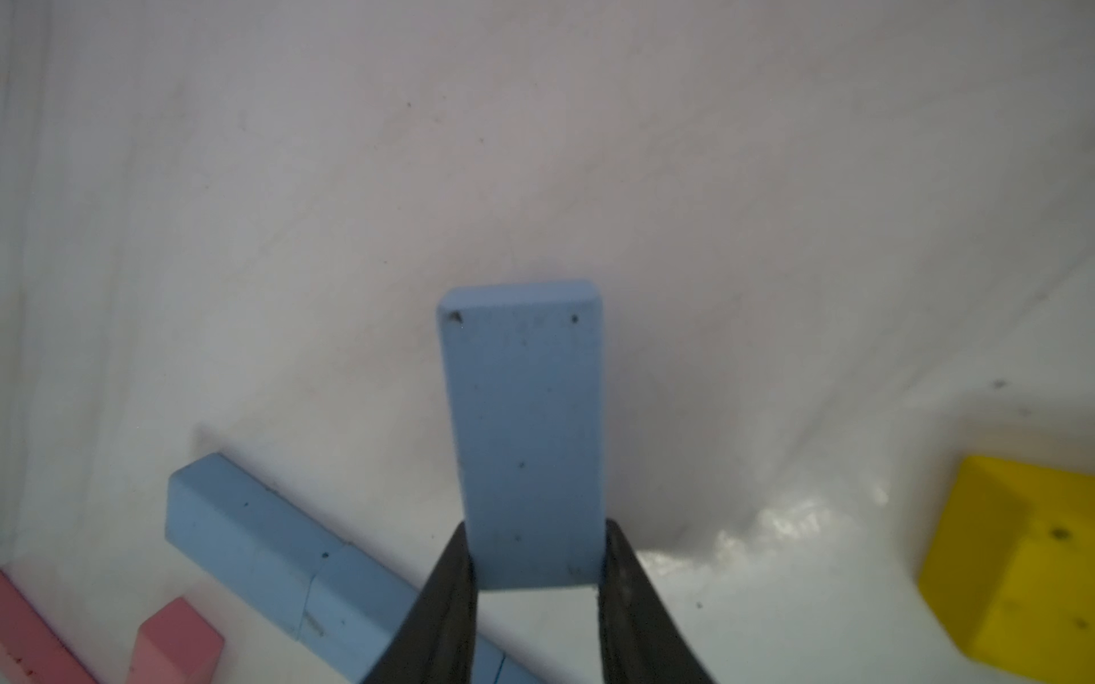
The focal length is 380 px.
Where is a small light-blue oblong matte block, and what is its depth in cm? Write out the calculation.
Pixel: (237, 528)
Opposite edges: (168, 482), (310, 583)
Size in pixels = sqrt((310 - 168)^2 + (583 - 482)^2) = 174 px
Physical size ≈ 5.5 cm
Depth = focal length * physical size / size in pixels = 380 * 5.5 / 174 = 12.0 cm
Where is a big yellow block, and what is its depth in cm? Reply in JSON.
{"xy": [971, 575], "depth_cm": 6.7}
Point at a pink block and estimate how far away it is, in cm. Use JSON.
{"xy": [177, 649], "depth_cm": 15.0}
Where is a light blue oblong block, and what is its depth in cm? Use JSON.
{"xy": [549, 557], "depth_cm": 7.8}
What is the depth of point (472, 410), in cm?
7.1
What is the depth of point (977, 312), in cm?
6.7
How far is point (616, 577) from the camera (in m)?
0.07
